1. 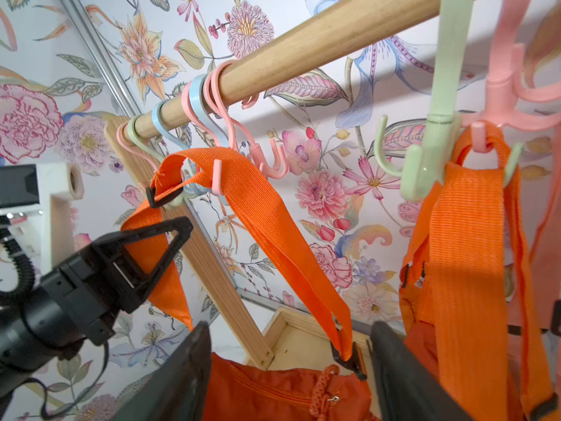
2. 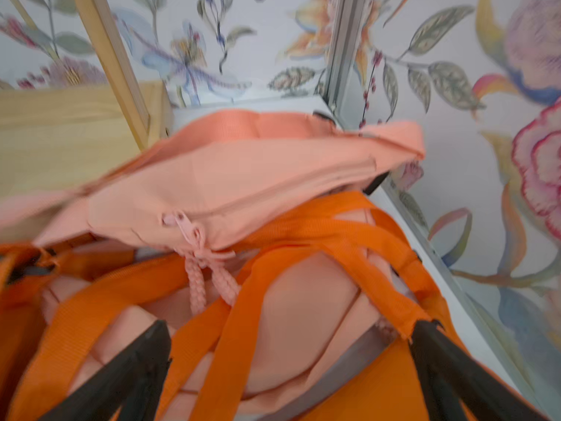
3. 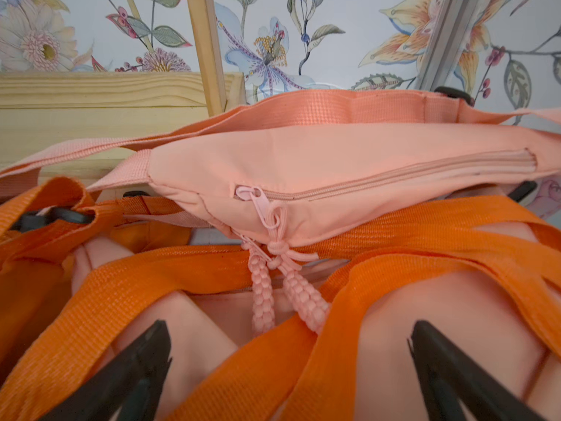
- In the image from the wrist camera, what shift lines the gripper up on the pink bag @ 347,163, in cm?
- 4.0 centimeters right and 2.7 centimeters up
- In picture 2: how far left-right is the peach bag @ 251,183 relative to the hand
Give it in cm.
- 4.1 centimeters left
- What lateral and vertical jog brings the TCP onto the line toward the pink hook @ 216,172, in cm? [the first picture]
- 5.5 centimeters left and 2.2 centimeters up
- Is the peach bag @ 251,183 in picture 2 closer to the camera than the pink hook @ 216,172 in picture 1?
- No
